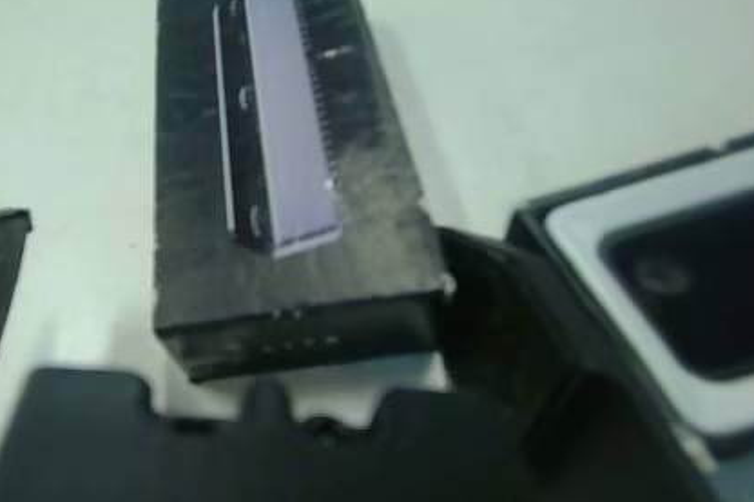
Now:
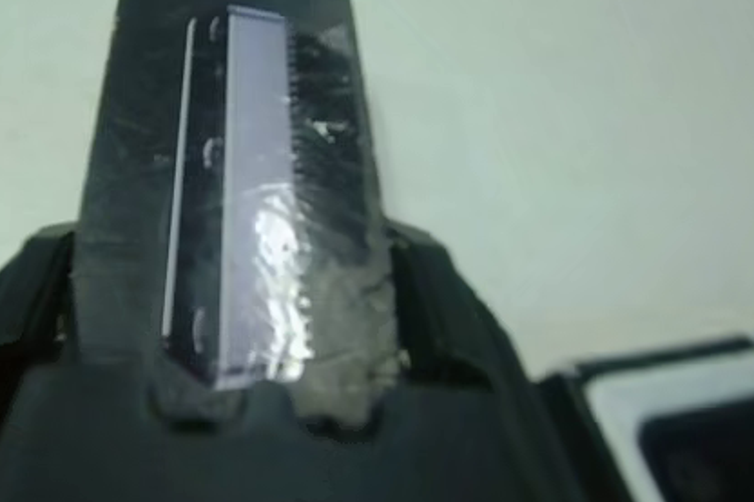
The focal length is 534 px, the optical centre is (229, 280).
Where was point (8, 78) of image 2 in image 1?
[28, 128]
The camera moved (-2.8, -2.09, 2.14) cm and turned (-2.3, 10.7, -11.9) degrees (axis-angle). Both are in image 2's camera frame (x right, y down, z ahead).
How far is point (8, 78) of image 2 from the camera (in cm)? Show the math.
Same point in image 1: (28, 128)
Lens distortion: small
With the camera's turn undone = (28, 128) rotated by (2.3, -10.7, 11.9) degrees = (-56, 36)
Shift in x = -56 − 8 = -64 px
Pixels from centre = -56 − 229 = -285 px
Depth = (focal length × move right − pixels from centre × move ahead) / shift = (534 × (-2.8) − (-285) × 2.14) / (-64) = (-1495.2 − (-609.9)) / (-64) = -885.3 / (-64) = 13.8 cm
